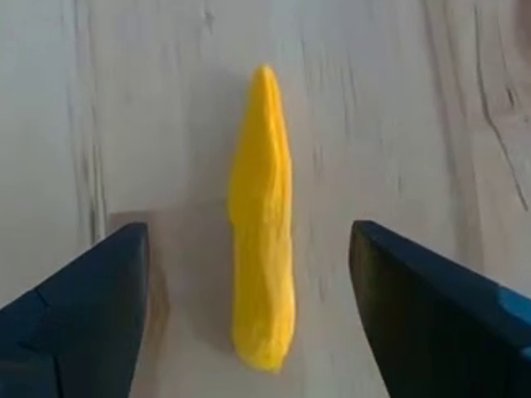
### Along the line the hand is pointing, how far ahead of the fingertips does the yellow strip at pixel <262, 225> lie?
about 0.3 inches

